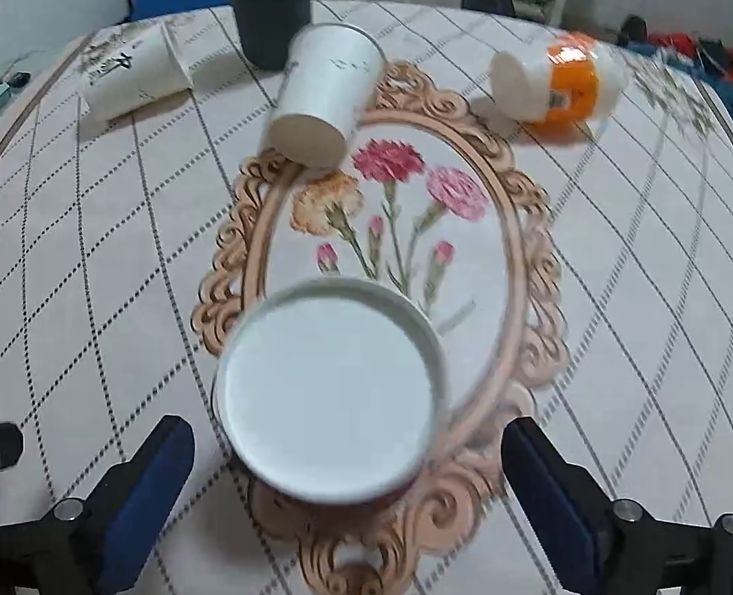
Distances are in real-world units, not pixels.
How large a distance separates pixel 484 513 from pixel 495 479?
2.1cm

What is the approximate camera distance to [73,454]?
0.695 feet

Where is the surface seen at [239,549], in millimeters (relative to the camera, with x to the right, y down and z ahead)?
(-69, 139, 195)

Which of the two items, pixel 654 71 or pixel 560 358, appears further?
pixel 654 71

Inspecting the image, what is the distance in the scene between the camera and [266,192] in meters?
0.300

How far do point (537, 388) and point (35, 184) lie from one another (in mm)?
469

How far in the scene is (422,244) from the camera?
284 mm

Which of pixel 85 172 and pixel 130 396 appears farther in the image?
pixel 85 172

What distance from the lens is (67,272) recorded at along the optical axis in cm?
27.1

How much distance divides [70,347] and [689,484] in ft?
1.464

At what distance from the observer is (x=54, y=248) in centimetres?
28.0

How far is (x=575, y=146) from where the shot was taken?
1.111ft

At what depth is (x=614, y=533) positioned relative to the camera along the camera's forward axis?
0.065 metres

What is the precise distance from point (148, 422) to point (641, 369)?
0.326m

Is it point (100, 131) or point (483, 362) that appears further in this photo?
point (100, 131)

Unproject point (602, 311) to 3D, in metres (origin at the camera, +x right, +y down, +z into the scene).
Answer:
(0.167, 0.009, 0.266)

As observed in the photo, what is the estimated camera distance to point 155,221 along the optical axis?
0.950ft
